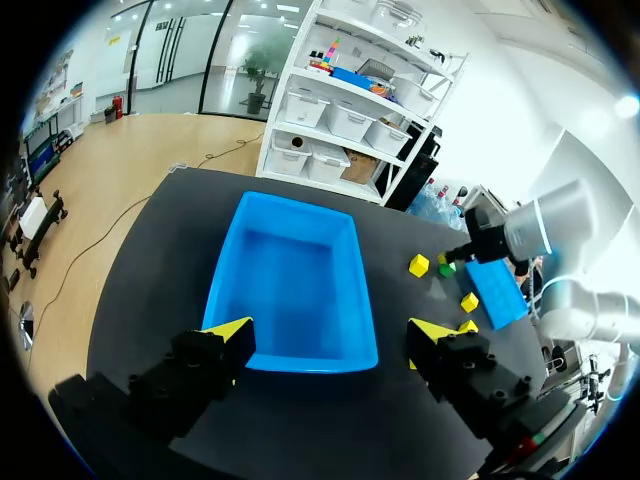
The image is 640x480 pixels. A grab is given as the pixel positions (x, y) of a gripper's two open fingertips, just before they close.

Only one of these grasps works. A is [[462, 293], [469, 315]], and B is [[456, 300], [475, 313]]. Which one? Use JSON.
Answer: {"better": "A", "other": "blocked"}

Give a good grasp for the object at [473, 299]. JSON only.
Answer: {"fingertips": [[460, 290], [472, 319]]}

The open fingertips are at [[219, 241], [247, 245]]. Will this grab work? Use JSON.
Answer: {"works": true}

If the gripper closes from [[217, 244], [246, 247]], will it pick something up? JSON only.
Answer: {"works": true}

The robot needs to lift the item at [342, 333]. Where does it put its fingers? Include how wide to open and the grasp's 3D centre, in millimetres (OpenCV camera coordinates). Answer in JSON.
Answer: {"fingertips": [[213, 262], [239, 268]], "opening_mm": 33, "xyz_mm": [-121, 24, 225]}

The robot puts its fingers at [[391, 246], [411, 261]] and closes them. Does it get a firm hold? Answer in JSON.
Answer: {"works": false, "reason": "finger_hits_object"}

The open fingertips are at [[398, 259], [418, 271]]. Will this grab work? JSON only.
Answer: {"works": false, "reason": "finger_hits_object"}

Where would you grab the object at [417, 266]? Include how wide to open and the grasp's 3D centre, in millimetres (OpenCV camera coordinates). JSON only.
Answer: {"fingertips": [[406, 260], [425, 275]], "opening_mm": 54, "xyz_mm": [183, 50, 417]}

